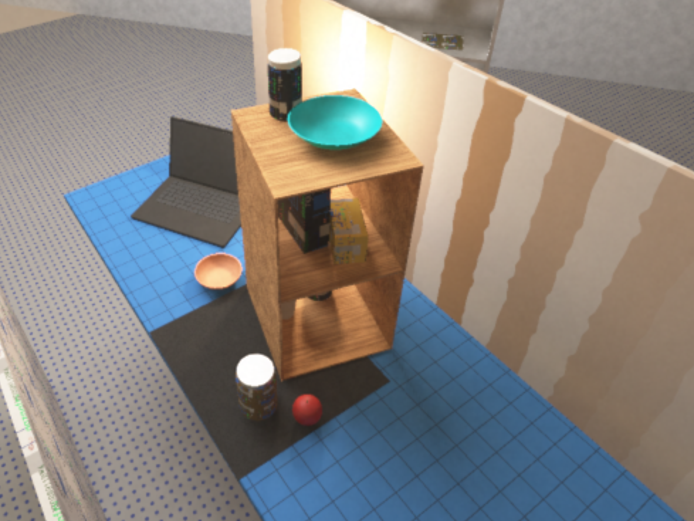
(1) Camera distance of the jar at (256, 386)?
Solution: 1.15 m.
(2) is the laptop at (196, 186) behind the bowl at (217, 271) depth-wise
Solution: Yes.
(3) From this vantage point, how far off is the box at (348, 232)?
Solution: 1.16 m.
(4) Which is the more distant of point (439, 487) and point (196, 250)?
Solution: Point (196, 250).
(5) How far off is point (359, 294) from the laptop at (196, 186)?
Solution: 0.65 m.
(6) So how far away from us is point (381, 335) in this picture?
Solution: 1.41 m.
(7) is point (215, 205) closer than 4 m to the camera
Solution: Yes.
